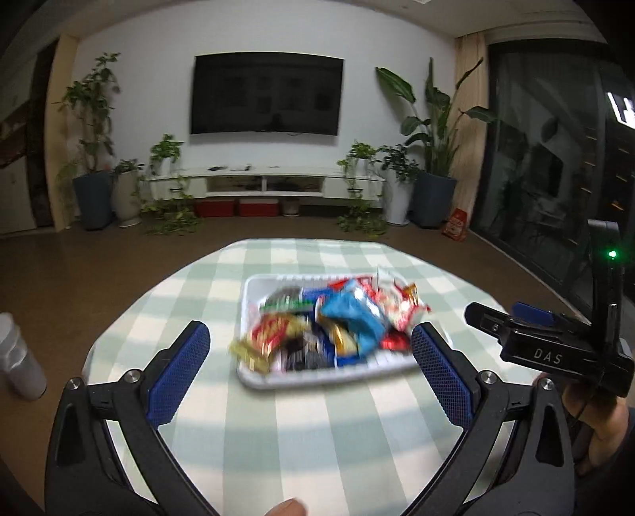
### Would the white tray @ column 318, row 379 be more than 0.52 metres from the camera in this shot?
Nope

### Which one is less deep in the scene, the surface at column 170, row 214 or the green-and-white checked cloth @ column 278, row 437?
The green-and-white checked cloth @ column 278, row 437

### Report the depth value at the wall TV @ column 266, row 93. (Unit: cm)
About 174.7 centimetres

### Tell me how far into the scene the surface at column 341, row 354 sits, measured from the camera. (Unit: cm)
About 30.1 centimetres

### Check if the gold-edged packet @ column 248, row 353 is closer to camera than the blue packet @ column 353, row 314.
Yep

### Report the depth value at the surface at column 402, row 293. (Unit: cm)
About 37.1 centimetres

